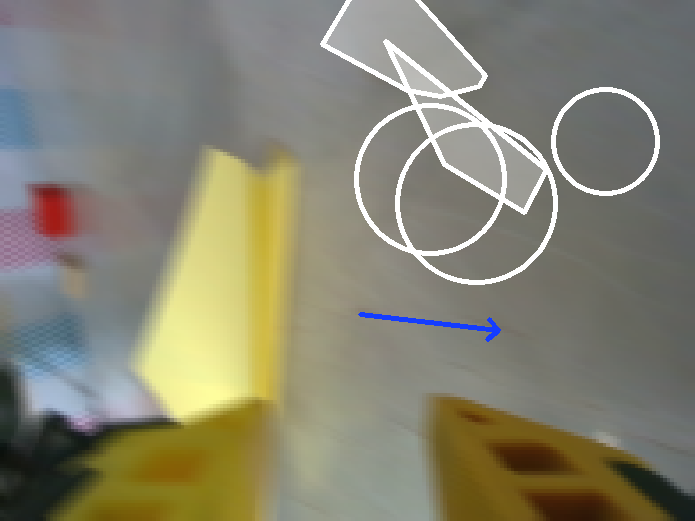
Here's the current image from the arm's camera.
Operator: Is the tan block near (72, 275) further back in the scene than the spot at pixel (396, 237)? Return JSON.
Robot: {"answer": true}
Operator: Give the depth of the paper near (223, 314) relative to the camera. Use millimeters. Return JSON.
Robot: {"answer_mm": 187}
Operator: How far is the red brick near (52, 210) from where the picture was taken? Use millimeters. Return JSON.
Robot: {"answer_mm": 509}
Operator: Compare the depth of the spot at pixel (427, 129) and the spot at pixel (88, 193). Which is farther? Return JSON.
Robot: {"answer": "spot at pixel (88, 193)"}
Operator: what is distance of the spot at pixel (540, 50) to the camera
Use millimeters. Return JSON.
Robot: {"answer_mm": 101}
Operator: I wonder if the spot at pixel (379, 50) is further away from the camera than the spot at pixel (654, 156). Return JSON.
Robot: {"answer": true}
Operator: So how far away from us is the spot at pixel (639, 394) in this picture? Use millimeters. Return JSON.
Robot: {"answer_mm": 101}
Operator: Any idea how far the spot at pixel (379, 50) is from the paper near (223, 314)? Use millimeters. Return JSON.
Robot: {"answer_mm": 122}
